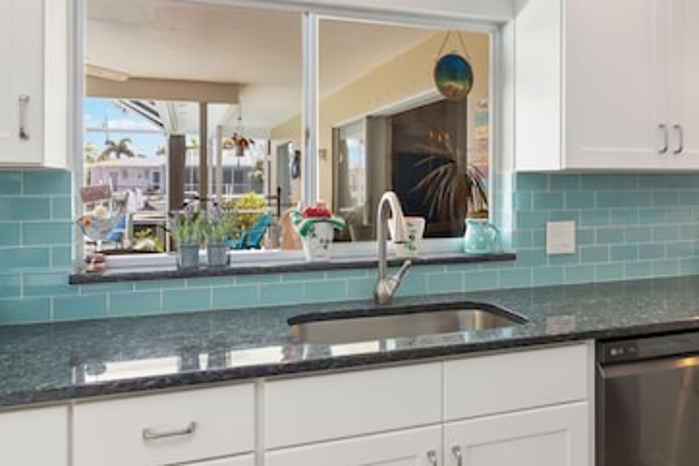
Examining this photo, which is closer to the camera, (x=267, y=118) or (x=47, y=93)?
(x=47, y=93)

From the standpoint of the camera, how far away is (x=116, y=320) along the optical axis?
6.50ft

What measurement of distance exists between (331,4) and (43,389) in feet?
4.90

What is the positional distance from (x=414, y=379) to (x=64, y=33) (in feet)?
4.60

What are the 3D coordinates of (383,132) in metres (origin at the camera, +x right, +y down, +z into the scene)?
(0.14, -0.40, 2.44)

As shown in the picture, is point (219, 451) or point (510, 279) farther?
point (510, 279)

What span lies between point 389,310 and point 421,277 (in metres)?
0.26

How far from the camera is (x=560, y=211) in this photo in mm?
2419

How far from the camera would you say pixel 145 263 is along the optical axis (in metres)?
2.15

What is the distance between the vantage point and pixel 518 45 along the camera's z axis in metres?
2.29

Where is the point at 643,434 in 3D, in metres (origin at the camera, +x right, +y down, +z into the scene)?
(0.86, 0.58, 1.74)

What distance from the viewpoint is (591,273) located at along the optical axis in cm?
247

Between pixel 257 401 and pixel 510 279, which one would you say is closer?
pixel 257 401

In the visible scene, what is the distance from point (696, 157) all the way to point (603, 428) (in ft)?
3.68

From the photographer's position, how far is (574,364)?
1.70 m

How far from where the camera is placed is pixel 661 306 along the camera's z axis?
1.95 meters

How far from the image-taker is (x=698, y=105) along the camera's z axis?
7.13 ft

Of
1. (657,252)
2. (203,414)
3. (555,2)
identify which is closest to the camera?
(203,414)

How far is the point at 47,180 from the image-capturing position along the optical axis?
1.94 m

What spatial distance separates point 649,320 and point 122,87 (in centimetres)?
183

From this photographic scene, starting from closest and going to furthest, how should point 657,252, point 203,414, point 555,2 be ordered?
1. point 203,414
2. point 555,2
3. point 657,252

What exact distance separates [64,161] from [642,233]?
2.18 metres

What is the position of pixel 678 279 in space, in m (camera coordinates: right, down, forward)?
(1.41, 0.20, 2.52)
